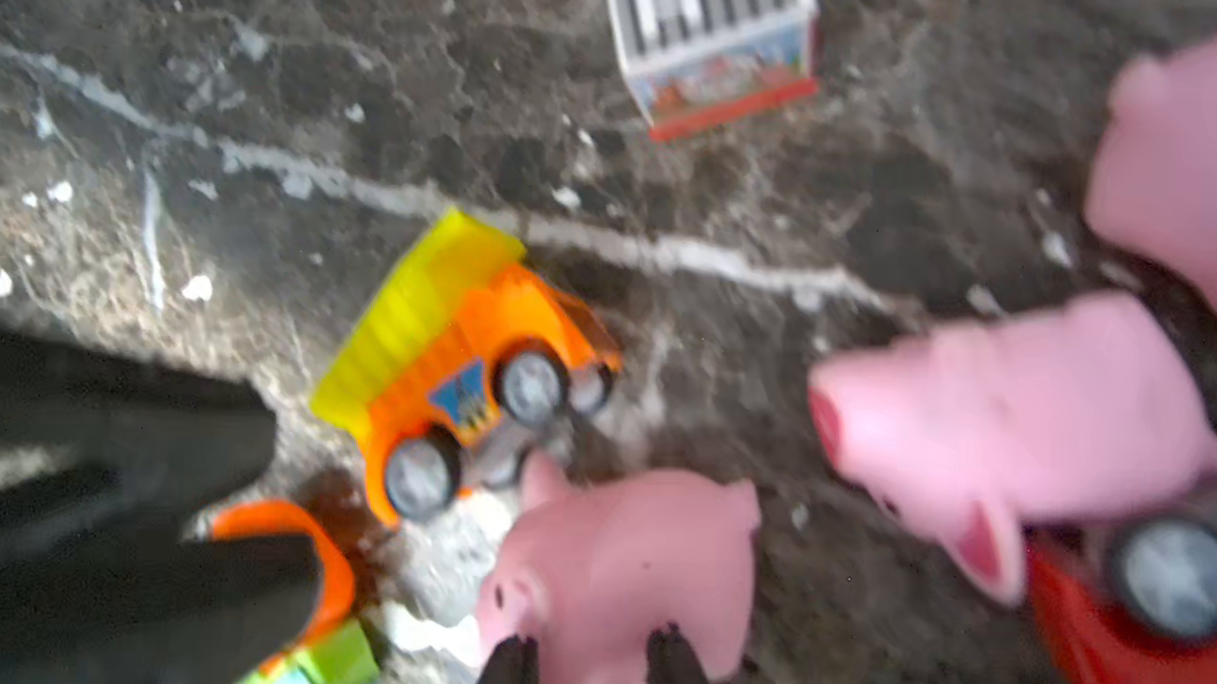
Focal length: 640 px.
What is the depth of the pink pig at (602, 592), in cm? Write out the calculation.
Physical span ≈ 4.1 cm
Edges: (486, 578), (749, 610)
Span in the image = √((749 − 486)² + (610 − 578)²) = 265 px
Distance from the camera = focal length × physical span ÷ span in the image = 640 × 4.1 ÷ 265 = 9.9 cm
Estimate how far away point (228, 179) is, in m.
0.155
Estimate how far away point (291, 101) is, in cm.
15.0
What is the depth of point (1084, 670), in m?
0.081
